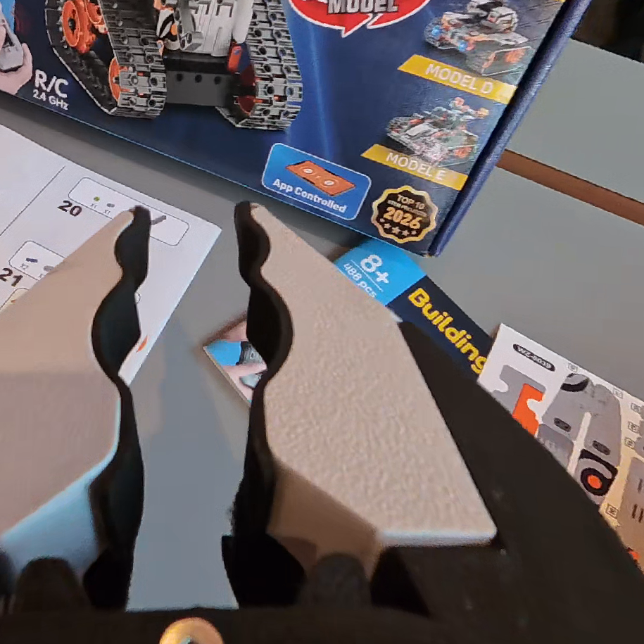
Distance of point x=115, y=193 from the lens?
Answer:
I'd say 300 mm.
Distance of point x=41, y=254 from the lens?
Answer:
I'd say 270 mm.
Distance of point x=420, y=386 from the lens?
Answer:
I'd say 89 mm.
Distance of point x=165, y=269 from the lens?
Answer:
I'd say 287 mm.
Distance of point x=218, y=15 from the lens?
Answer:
I'd say 251 mm.
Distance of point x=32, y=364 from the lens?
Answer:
I'd say 80 mm.
